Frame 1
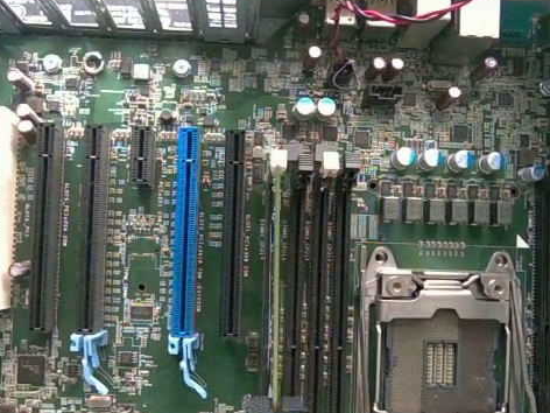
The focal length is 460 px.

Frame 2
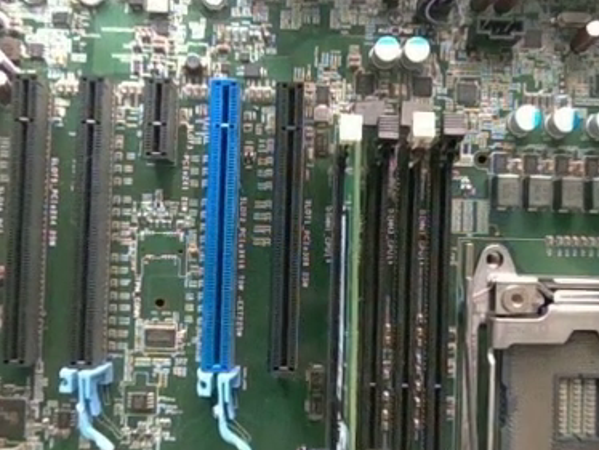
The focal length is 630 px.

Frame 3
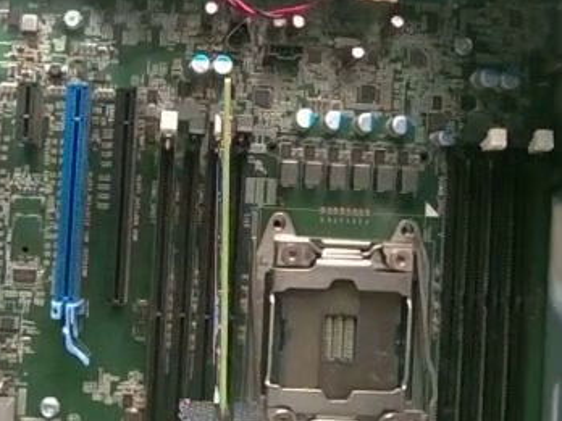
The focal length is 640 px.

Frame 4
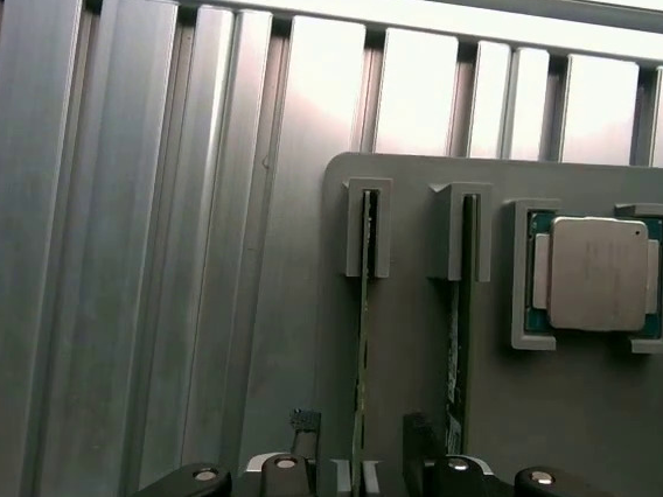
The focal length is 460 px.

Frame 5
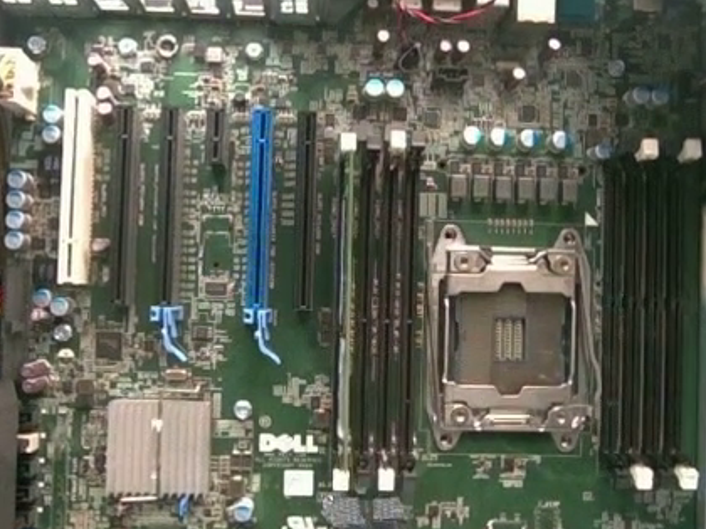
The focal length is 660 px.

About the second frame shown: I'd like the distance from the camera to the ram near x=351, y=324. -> Approx. 7.5 inches
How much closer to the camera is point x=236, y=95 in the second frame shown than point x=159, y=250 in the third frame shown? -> 2.8 inches
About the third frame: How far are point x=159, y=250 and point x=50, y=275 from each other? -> Approx. 1.9 inches
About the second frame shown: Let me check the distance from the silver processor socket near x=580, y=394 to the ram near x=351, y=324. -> Approx. 3.1 inches
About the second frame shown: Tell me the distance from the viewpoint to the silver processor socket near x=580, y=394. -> Approx. 7.9 inches
